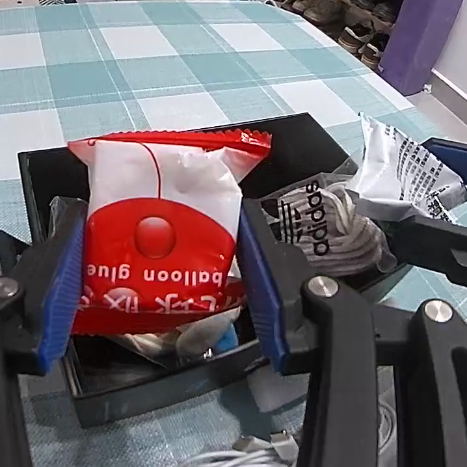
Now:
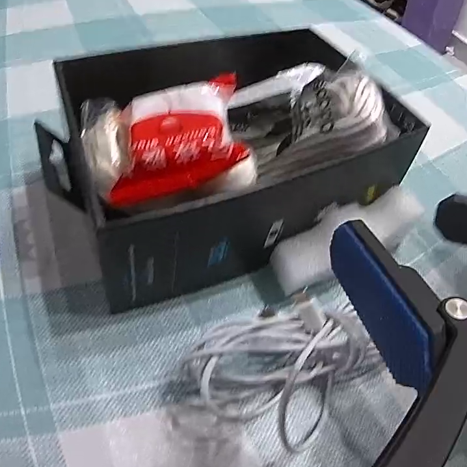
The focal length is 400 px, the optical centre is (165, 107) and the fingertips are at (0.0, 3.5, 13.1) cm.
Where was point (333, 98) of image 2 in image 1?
[330, 210]
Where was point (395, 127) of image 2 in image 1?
[392, 254]
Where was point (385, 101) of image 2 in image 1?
[385, 232]
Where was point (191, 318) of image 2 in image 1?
[163, 433]
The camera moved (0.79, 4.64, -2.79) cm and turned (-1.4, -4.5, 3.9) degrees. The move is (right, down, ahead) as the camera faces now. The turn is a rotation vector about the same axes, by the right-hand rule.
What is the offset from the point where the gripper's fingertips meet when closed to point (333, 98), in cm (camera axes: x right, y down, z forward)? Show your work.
Same point in image 1: (330, 210)
Lens distortion: too large to triangulate
Depth by eye ≈ 20.7 cm
Right of the camera ≈ 9.3 cm
Down from the camera ≈ -0.5 cm
Offset = (right, down, depth) - fingertips = (9.3, -0.5, 20.7) - (0.0, 3.5, 13.1) = (9.3, -4.0, 7.6) cm
Is that point where the fingertips would close? no
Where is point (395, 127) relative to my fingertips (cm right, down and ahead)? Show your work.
Same point in image 1: (392, 254)
Lens distortion: too large to triangulate
Depth by eye ≈ 19.7 cm
Right of the camera ≈ 12.8 cm
Down from the camera ≈ 1.1 cm
Offset = (right, down, depth) - fingertips = (12.8, 1.1, 19.7) - (0.0, 3.5, 13.1) = (12.8, -2.4, 6.6) cm
Is that point where the fingertips would close? no
